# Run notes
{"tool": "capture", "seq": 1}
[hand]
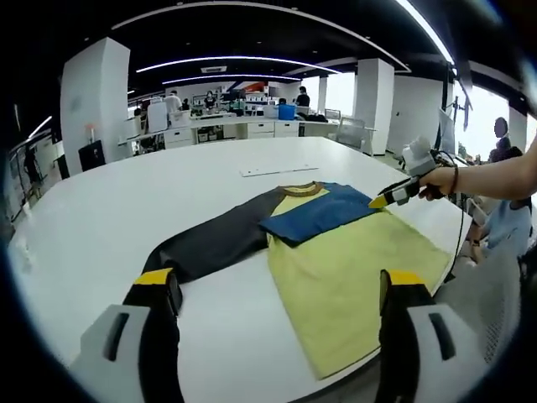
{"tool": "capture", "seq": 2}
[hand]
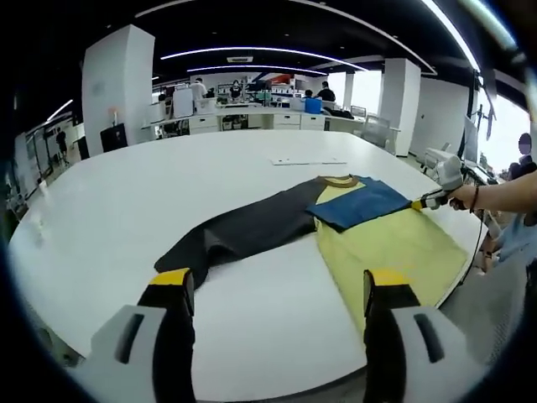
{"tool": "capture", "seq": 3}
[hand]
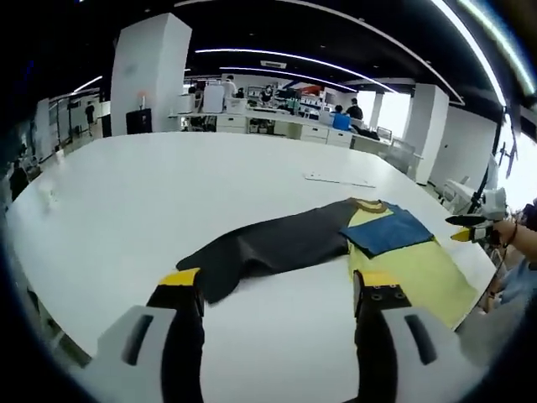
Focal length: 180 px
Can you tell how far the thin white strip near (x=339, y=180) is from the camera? The z-distance from the camera to the thin white strip near (x=339, y=180) is 606 mm.
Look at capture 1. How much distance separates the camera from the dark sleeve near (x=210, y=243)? The camera sees the dark sleeve near (x=210, y=243) at a depth of 297 mm.
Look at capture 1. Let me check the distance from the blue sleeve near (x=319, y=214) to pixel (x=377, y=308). From the blue sleeve near (x=319, y=214) to pixel (x=377, y=308) it is 239 mm.
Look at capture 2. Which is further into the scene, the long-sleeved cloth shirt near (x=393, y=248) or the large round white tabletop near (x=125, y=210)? When the long-sleeved cloth shirt near (x=393, y=248) and the large round white tabletop near (x=125, y=210) are compared by camera distance, the farther is the large round white tabletop.
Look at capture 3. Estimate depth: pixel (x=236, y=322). Pixel (x=236, y=322) sits 176 mm from the camera.
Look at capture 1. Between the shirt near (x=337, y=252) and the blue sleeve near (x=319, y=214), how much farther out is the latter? Subtracting the depth of the shirt near (x=337, y=252) from that of the blue sleeve near (x=319, y=214) gives 95 mm.
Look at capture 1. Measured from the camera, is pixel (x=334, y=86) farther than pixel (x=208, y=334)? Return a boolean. true
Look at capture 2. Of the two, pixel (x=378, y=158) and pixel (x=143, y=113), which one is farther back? Given pixel (x=378, y=158) and pixel (x=143, y=113), the farther one from the lens is pixel (x=143, y=113).
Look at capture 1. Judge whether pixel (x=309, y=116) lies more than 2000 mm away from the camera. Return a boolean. true
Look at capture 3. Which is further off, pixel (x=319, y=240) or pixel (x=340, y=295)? Of pixel (x=319, y=240) and pixel (x=340, y=295), the more remote from the camera is pixel (x=319, y=240).
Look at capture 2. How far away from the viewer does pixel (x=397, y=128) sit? The camera sees pixel (x=397, y=128) at a depth of 3410 mm.
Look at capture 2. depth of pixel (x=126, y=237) The depth of pixel (x=126, y=237) is 264 mm.
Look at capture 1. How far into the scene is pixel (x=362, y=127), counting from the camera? The camera sees pixel (x=362, y=127) at a depth of 2591 mm.
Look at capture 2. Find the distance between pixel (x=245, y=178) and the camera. From the lens, pixel (x=245, y=178) is about 492 mm away.
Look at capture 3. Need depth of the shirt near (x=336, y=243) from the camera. Relative to the camera, the shirt near (x=336, y=243) sits at a depth of 312 mm.
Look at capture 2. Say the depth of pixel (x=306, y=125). The estimated depth of pixel (x=306, y=125) from the camera is 2426 mm.
